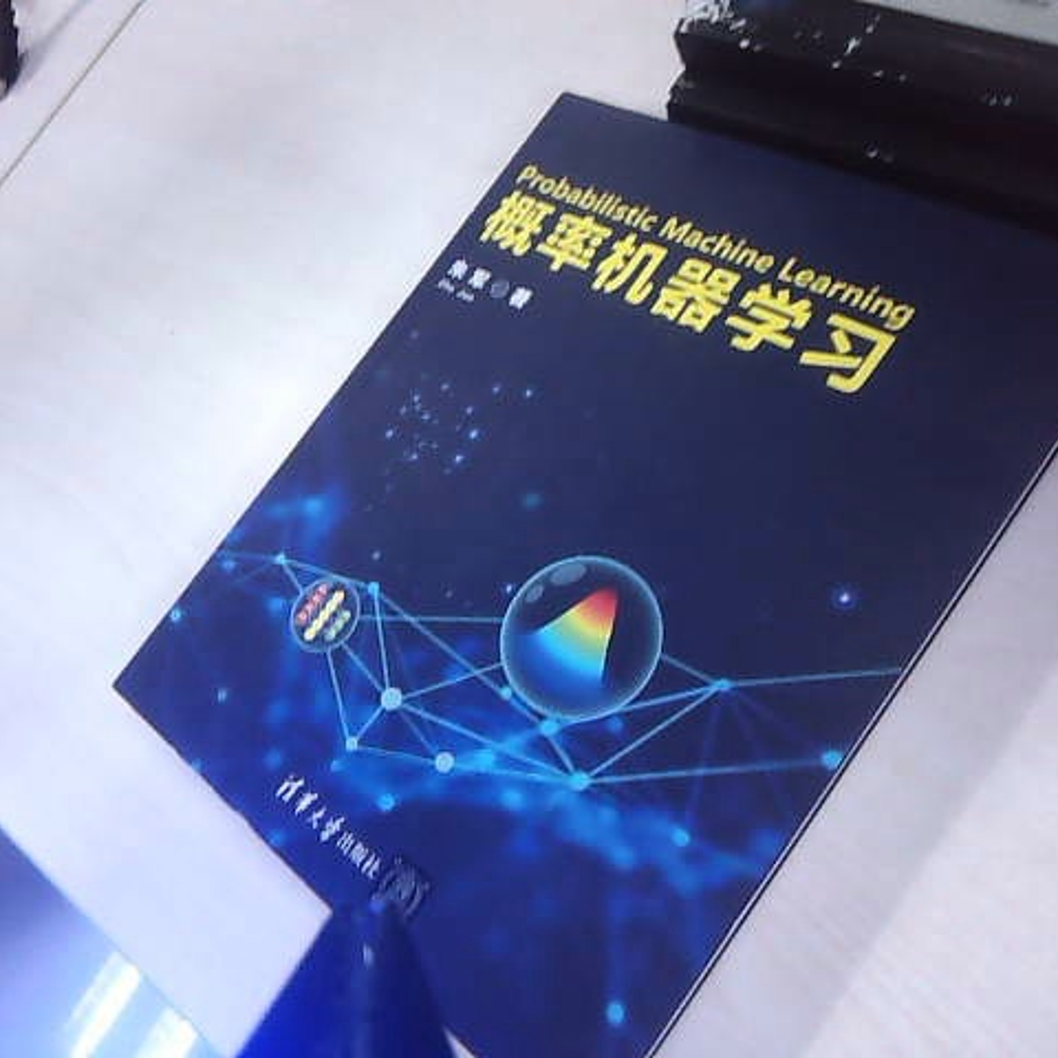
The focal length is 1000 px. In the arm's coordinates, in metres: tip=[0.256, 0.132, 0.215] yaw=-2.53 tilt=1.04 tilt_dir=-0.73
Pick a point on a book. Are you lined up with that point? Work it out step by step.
Book: pixel (556, 627)
Where the gripper would land if lowered vertically: (695, 980)
Offset right in the image ≈ -0.031 m
Offset up in the image ≈ 0.091 m
Image right, in the arm's axes = (cos(yaw), sin(yaw)) = (cos(-2.53), sin(-2.53)) = (-0.819, -0.574)
Image up, in the arm's axes = (-sin(yaw), cos(yaw)) = (0.574, -0.819)
Move = offset right × image right + offset up × image up = -0.031 × (-0.819, -0.574) + 0.091 × (0.574, -0.819) = (0.078, -0.057) m
New position = tip + move = (0.256, 0.132) + (0.078, -0.057) = (0.334, 0.075) m
Distance to move = √(0.078² + (-0.057)²) = 0.097 m
Lined up (within 0.02 m)? 0.097 ≥ 0.02, so no
